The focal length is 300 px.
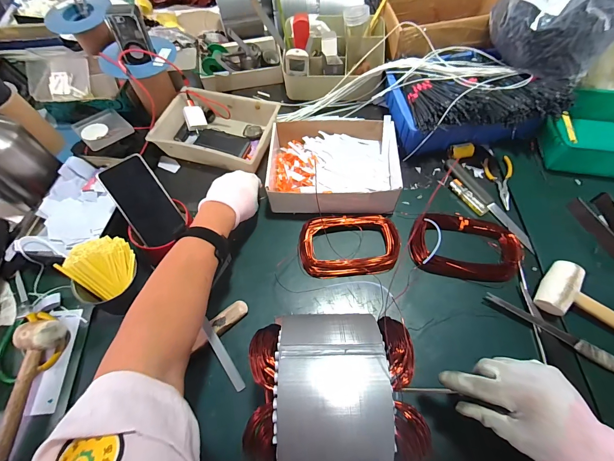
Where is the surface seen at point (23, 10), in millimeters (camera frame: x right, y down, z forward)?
(-787, -611, 832)

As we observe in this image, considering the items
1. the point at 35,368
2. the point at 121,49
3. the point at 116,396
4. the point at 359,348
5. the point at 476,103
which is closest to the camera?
the point at 116,396

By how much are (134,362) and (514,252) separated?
584 mm

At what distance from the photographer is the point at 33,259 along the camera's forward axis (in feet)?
1.703

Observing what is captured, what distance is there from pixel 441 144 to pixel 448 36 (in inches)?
9.78

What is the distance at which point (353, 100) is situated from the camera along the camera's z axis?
2.426 feet

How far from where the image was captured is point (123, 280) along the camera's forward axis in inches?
19.02

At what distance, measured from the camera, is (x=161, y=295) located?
328 millimetres

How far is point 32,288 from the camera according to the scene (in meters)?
0.535

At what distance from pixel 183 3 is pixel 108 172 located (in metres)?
0.807

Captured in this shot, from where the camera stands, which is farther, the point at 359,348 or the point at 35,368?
the point at 35,368

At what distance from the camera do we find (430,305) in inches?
19.71

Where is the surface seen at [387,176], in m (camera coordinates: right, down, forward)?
(0.159, -0.108, 0.596)

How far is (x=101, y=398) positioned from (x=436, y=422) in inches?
16.15

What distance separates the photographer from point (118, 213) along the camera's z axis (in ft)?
1.706

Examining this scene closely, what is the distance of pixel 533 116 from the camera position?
571mm

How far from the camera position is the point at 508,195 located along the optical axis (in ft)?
1.925

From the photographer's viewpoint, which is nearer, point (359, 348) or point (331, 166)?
point (359, 348)

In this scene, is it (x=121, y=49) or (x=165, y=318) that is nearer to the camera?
(x=165, y=318)

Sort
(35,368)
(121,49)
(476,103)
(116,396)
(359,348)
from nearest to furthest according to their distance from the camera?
(116,396), (359,348), (35,368), (476,103), (121,49)

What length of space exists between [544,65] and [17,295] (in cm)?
104.0

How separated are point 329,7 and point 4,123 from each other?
0.708 metres

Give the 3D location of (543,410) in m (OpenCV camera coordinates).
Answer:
(0.228, 0.174, 0.289)
